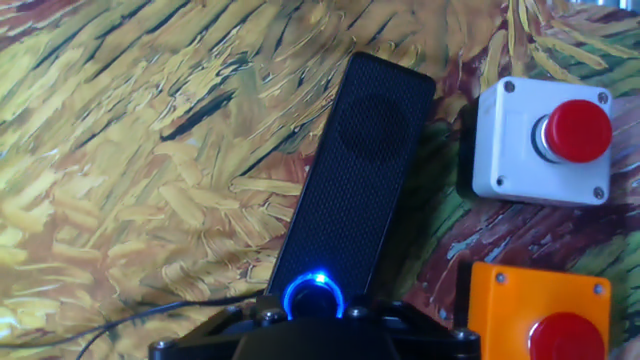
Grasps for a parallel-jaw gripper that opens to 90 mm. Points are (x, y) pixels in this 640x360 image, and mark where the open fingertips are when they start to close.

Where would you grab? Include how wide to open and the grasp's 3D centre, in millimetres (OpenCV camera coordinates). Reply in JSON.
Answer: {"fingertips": [[295, 164], [407, 204]], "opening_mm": 80, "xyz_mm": [19, 6, 304]}

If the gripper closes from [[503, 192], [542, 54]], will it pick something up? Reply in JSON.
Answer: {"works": false, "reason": "slips"}

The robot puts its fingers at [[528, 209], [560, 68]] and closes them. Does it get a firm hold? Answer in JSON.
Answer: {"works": true}

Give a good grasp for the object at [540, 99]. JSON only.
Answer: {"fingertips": [[527, 202], [589, 71]]}

